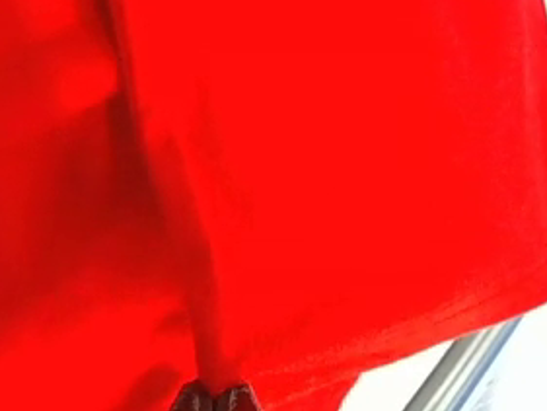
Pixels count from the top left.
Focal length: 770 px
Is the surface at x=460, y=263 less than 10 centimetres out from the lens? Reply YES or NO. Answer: NO
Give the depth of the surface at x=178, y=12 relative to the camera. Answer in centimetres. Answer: It's 14.1 centimetres away.
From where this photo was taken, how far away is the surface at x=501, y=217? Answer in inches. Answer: I'd say 8.8 inches.
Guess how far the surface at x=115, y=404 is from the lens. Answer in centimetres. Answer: I'd say 17.0 centimetres.
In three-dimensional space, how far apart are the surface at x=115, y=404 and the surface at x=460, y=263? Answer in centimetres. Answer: 9.9 centimetres
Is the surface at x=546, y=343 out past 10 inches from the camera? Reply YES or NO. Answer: YES
